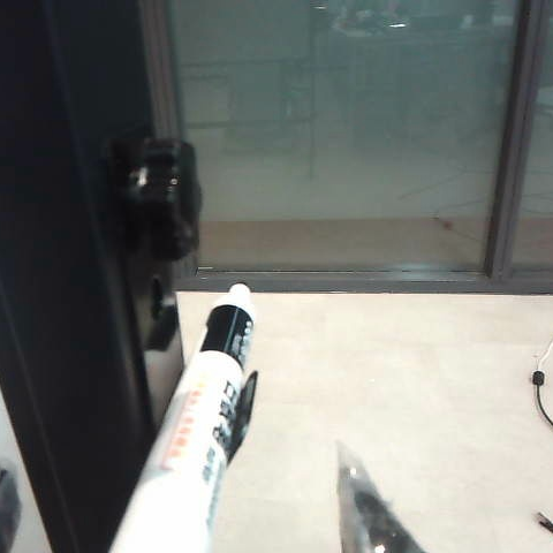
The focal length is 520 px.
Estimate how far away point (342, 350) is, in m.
1.533
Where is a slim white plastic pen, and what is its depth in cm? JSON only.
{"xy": [196, 449], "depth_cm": 9.6}
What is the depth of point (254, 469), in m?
1.154
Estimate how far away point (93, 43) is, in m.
0.077
